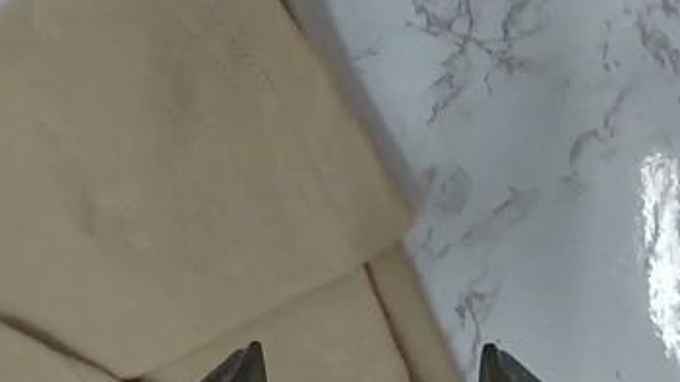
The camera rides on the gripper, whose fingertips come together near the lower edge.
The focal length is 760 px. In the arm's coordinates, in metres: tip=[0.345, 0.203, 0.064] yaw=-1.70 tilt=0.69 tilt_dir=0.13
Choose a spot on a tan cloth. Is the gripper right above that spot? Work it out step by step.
Tan cloth: pixel (126, 183)
Going straight down, the gripper lands at: (411, 306)
Error right in the picture ≈ -0.078 m
Error up in the picture ≈ 0.031 m
Picture right, in the arm's axes = (cos(yaw), sin(yaw)) = (cos(-1.70), sin(-1.70)) = (-0.129, -0.992)
Picture up, in the arm's axes = (-sin(yaw), cos(yaw)) = (0.992, -0.129)
Move = error right * picture right + error up * picture up = -0.078 * (-0.129, -0.992) + 0.031 * (0.992, -0.129) = (0.041, 0.073) m
New position = tip + move = (0.345, 0.203) + (0.041, 0.073) = (0.386, 0.276) m
Length of the move = sqrt(0.041^2 + 0.073^2) = 0.084 m
Lined up (within 0.02 m)? 0.084 >= 0.02, so no
